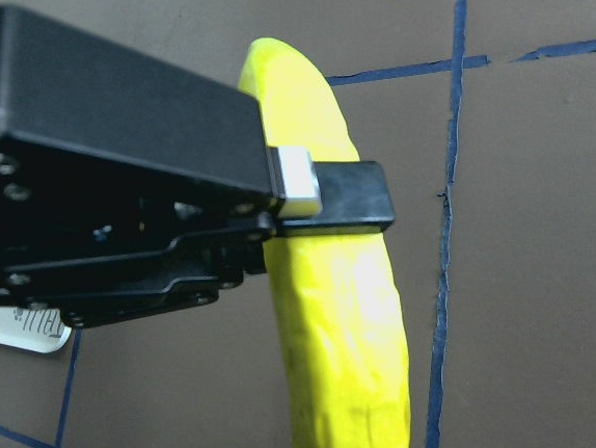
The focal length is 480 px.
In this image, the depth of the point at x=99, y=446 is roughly 0.496 m.
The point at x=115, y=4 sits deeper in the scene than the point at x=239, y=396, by 0.203 m.
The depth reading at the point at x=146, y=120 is 0.102 m.
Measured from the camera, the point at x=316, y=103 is 0.174 m away.
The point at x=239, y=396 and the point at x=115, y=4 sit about 0.524 m from each other.
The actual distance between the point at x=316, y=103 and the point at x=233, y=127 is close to 0.058 m.
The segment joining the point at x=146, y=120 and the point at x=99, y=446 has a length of 0.500 m.
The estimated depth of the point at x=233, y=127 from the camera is 0.124 m.
